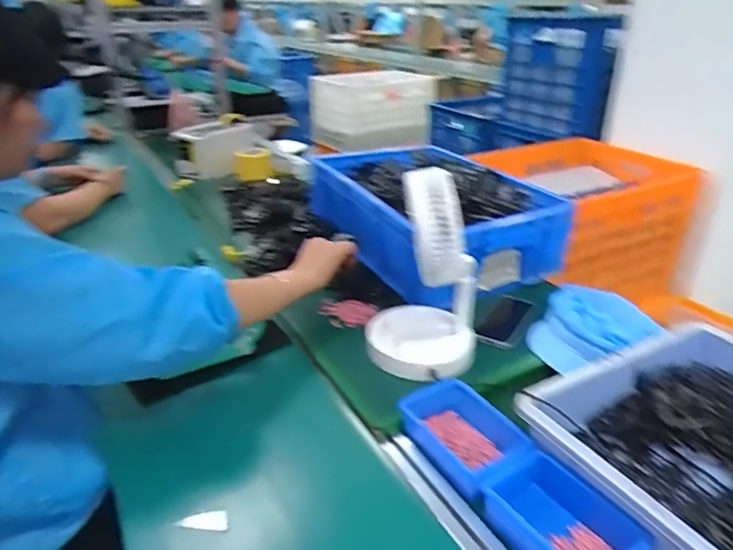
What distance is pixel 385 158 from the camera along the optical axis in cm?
129.9

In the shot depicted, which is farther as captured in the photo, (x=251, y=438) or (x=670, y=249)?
(x=670, y=249)

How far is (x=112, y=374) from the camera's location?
2.216 feet

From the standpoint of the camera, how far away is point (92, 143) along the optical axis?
2.05 metres

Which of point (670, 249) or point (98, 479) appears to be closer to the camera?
point (98, 479)

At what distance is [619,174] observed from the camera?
1.67 m

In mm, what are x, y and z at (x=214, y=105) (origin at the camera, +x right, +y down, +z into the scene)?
(-693, -772, 2459)

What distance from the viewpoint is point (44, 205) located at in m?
1.28

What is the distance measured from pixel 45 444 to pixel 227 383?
24.0 centimetres

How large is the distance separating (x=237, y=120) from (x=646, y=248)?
4.287 ft

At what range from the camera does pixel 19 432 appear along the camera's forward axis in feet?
2.21

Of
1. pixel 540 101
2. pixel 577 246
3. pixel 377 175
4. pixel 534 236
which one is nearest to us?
pixel 534 236

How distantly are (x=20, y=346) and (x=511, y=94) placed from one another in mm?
1906

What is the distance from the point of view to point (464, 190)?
1.07 m

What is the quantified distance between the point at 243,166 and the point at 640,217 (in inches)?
42.85

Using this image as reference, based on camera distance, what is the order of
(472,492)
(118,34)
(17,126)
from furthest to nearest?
1. (118,34)
2. (17,126)
3. (472,492)

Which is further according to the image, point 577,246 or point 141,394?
point 577,246

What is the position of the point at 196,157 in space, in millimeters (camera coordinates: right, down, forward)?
(-522, -360, 1653)

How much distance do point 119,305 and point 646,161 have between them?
1.56 meters

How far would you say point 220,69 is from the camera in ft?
8.90

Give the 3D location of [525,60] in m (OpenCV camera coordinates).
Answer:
(0.585, -0.792, 1.979)

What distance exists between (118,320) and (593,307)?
0.73m

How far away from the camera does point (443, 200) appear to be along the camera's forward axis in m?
0.68
